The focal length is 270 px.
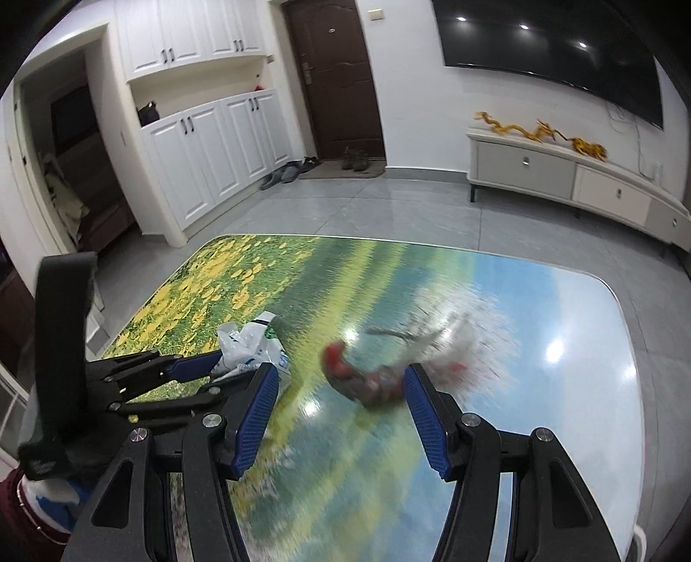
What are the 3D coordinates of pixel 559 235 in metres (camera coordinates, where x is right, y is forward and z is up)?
(1.117, 0.995, 0.339)

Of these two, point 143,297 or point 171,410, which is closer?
point 171,410

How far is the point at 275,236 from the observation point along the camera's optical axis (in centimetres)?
36.4

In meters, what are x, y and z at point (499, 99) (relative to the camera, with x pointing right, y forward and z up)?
(0.924, 1.003, 1.177)

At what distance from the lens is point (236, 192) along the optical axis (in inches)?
77.01

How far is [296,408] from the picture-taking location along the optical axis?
0.173m

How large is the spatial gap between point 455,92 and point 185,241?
207.6 centimetres

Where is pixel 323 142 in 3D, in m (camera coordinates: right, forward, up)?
(-0.185, 2.393, 1.632)

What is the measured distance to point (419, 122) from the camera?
4.545ft

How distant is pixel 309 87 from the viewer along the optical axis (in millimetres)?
1991

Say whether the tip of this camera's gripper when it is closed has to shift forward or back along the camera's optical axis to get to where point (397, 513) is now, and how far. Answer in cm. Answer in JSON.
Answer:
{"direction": "back", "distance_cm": 1.9}

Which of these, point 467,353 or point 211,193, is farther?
point 211,193

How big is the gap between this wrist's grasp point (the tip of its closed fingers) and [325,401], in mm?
55

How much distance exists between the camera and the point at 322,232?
1.332 meters

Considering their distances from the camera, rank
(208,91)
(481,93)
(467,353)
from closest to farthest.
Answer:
1. (467,353)
2. (481,93)
3. (208,91)

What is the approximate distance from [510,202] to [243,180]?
79.44 inches

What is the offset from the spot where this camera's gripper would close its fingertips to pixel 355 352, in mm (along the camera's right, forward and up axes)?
(9, 70, -2)

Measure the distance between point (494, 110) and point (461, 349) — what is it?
5.493 feet

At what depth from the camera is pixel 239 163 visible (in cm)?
188.7

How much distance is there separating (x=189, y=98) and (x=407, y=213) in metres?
1.953

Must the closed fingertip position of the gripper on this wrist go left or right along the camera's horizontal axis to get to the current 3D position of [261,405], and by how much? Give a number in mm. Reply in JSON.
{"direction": "left", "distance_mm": 32}

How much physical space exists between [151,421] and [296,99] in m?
2.808

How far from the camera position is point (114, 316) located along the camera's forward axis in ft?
3.966

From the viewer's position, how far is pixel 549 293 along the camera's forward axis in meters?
0.194

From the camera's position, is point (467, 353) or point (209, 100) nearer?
point (467, 353)

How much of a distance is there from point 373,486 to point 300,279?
0.686 feet

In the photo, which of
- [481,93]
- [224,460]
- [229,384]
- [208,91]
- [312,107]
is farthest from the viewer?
[312,107]
